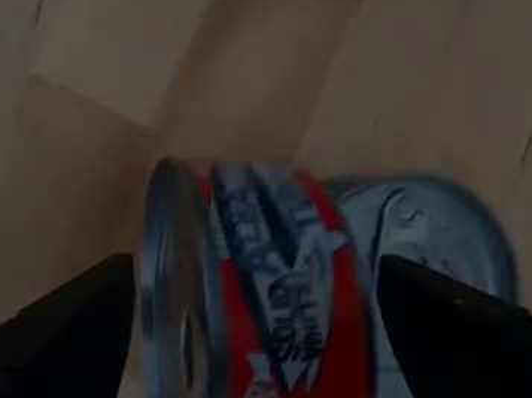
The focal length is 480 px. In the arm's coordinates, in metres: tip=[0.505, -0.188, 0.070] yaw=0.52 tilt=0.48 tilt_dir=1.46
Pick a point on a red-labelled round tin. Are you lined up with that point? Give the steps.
Red-labelled round tin: pixel (258, 318)
Where the gripper would land: (262, 279)
Error right in the picture ≈ -0.009 m
Error up in the picture ≈ -0.004 m
Picture right, in the arm's axes = (cos(yaw), sin(yaw)) = (cos(0.52), sin(0.52)) = (0.868, 0.497)
Picture up, in the arm's axes = (-sin(yaw), cos(yaw)) = (-0.497, 0.868)
Move = error right × picture right + error up × picture up = -0.009 × (0.868, 0.497) + (-0.004) × (-0.497, 0.868) = (-0.006, -0.008) m
New position = tip + move = (0.505, -0.188) + (-0.006, -0.008) = (0.499, -0.196) m
Length of the move = √((-0.006)² + (-0.008)²) = 0.010 m
Lined up (within 0.02 m)? 0.010 < 0.02, so yes
